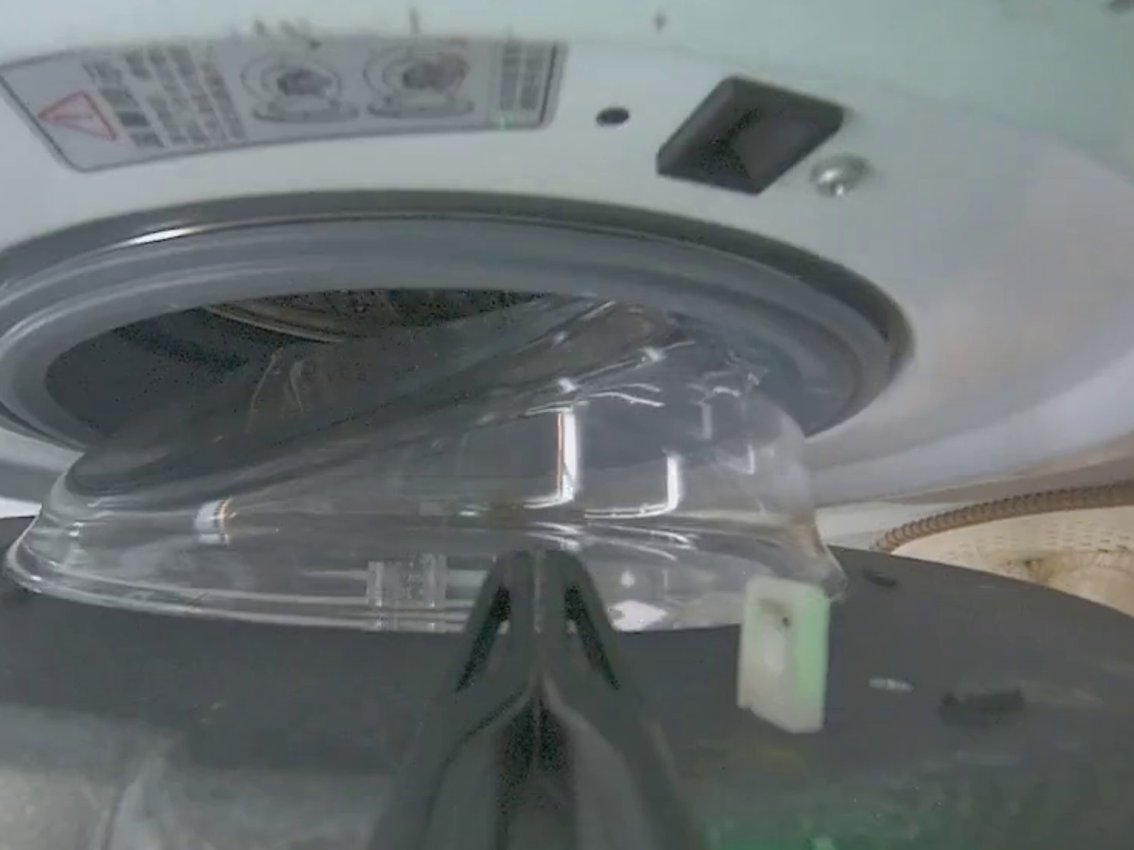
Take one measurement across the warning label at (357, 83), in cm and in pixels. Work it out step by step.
Real size ~ 7.5 cm
Opposite edges: (23, 116), (564, 63)
Size in the image = sqrt((564 - 23)**2 + (116 - 63)**2) = 544 px
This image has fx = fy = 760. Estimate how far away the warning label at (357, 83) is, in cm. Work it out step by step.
Depth = focal length * real size / size in the image = 760 * 7.5 / 544 = 10.5 cm
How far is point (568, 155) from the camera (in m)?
0.12
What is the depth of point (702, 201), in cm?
12.9
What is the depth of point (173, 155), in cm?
11.3
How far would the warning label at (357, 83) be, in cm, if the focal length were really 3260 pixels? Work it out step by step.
Depth = focal length * real size / size in the image = 3260 * 7.5 / 544 = 44.9 cm
